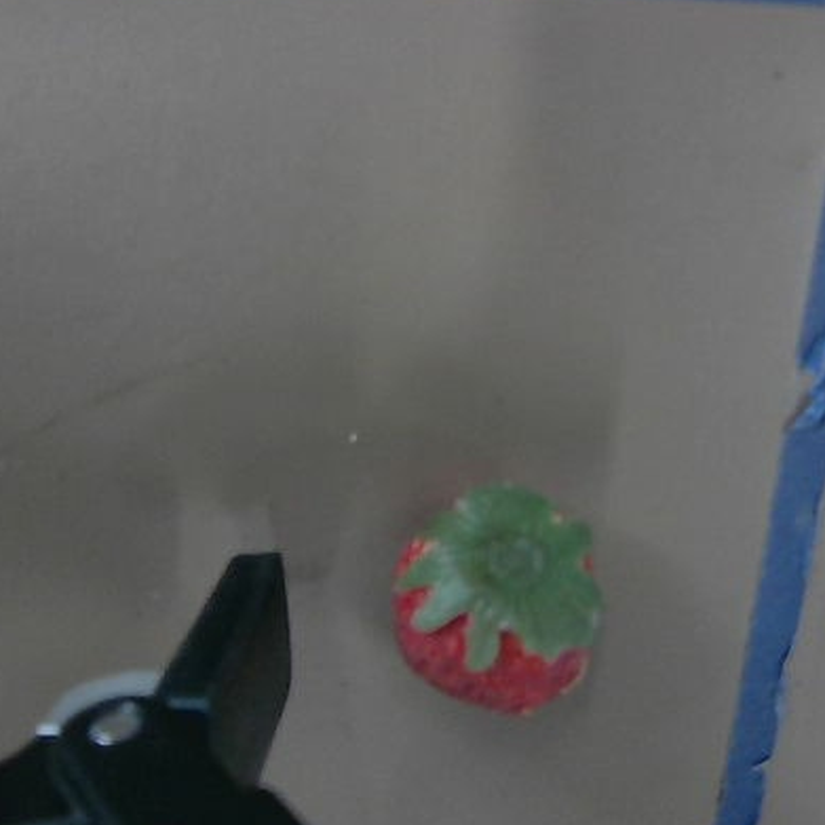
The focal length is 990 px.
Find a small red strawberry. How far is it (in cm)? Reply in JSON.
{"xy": [494, 589], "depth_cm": 13.5}
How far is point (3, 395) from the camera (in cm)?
13.7
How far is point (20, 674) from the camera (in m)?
0.153
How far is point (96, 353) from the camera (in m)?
0.138
